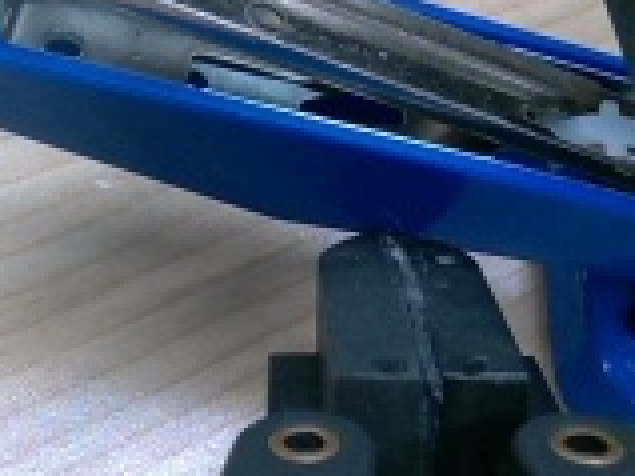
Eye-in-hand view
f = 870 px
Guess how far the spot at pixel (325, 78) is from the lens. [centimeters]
9.6 centimeters.
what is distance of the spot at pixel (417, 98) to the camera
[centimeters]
9.8 centimeters.
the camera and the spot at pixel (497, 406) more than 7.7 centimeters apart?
No.
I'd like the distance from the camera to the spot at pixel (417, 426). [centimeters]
6.2 centimeters.
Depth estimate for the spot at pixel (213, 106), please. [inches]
3.4 inches.
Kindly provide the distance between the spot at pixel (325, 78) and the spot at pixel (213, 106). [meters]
0.014 meters.
